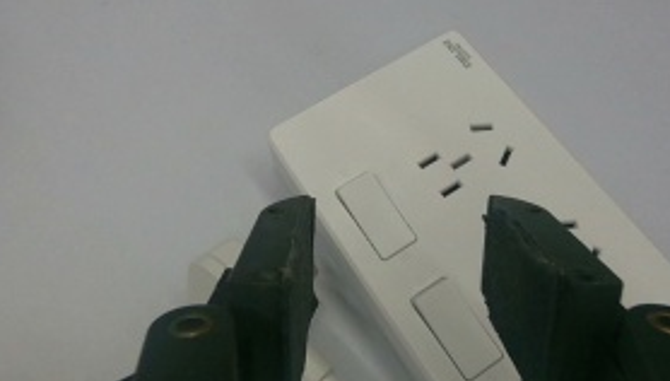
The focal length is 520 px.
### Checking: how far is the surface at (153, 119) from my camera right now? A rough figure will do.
That's 22 cm.

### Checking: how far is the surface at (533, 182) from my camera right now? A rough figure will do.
That's 17 cm.

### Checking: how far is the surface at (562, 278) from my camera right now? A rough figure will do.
That's 7 cm.

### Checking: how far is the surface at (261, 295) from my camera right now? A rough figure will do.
That's 7 cm.

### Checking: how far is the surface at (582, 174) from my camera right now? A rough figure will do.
That's 17 cm.

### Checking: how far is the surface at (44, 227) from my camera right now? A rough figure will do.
That's 21 cm.

